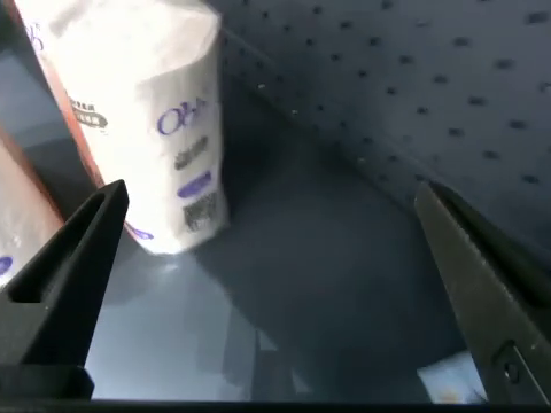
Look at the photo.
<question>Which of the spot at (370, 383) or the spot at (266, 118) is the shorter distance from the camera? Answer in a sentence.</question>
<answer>The spot at (370, 383) is closer to the camera.</answer>
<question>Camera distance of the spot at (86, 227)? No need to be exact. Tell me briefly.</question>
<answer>Approximately 10 centimeters.</answer>
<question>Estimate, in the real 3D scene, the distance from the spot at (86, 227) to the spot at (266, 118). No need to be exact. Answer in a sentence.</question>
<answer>My estimate is 29 centimeters.</answer>
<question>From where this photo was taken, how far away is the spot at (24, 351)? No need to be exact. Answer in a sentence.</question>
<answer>It's about 6 centimeters away.</answer>
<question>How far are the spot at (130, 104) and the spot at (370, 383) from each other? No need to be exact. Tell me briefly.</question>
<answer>Straight line: 22 centimeters.</answer>
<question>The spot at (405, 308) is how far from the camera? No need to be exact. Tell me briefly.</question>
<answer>Around 28 centimeters.</answer>
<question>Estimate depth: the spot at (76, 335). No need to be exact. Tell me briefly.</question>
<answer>8 centimeters from the camera.</answer>
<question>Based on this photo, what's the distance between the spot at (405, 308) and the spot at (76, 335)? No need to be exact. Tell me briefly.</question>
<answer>approx 24 centimeters</answer>
